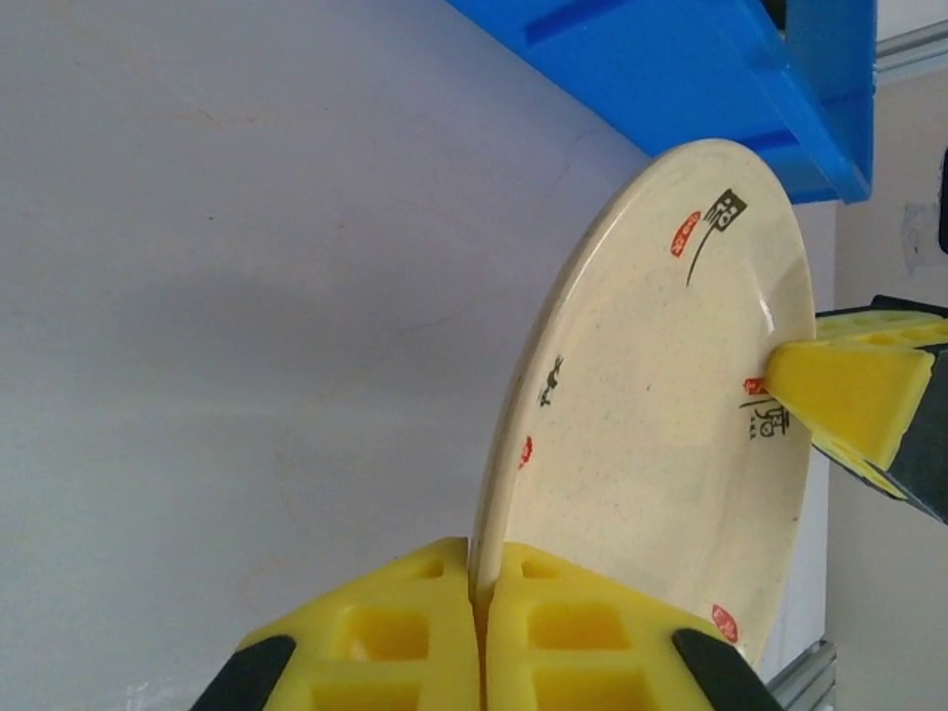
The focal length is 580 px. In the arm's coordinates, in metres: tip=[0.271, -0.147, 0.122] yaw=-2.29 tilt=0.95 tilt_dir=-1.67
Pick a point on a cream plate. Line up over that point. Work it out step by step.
Cream plate: pixel (667, 399)
Where the gripper would land: (207, 493)
Gap right in the image: about 0.066 m
Gap up in the image: about 0.026 m
Image right, in the arm's axes = (cos(yaw), sin(yaw)) = (cos(-2.29), sin(-2.29)) = (-0.659, -0.752)
Image up, in the arm's axes = (-sin(yaw), cos(yaw)) = (0.752, -0.659)
Move = gap right * image right + gap up * image up = 0.066 * (-0.659, -0.752) + 0.026 * (0.752, -0.659) = (-0.024, -0.067) m
Target = tip + move = (0.271, -0.147) + (-0.024, -0.067) = (0.247, -0.214) m
Length of the move = sqrt((-0.024)^2 + (-0.067)^2) = 0.071 m
Lined up already (within 0.02 m)? 0.071 >= 0.02, so no
